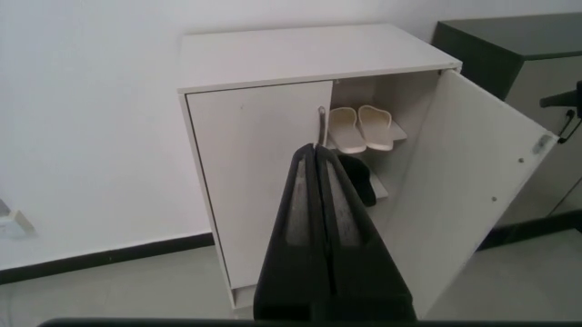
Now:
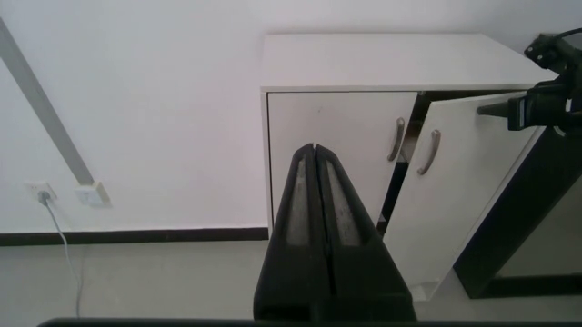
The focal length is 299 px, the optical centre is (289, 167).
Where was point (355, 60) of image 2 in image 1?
[273, 55]
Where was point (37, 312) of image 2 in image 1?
out of view
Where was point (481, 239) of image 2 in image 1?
hidden
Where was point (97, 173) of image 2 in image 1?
[13, 200]
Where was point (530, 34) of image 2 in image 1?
[430, 22]
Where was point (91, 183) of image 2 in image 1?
[7, 213]
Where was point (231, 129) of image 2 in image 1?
[162, 136]
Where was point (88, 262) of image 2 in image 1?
[16, 303]
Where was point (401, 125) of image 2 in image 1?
[323, 114]
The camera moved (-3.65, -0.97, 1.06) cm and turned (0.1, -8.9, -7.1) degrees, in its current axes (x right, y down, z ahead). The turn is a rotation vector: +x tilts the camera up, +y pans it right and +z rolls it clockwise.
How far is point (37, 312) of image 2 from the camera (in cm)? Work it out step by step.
Match in image 1: out of view, so can't triangulate
Depth ~ 93.7 cm
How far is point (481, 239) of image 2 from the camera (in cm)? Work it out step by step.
Match in image 1: hidden, so can't triangulate
Depth ~ 87.6 cm
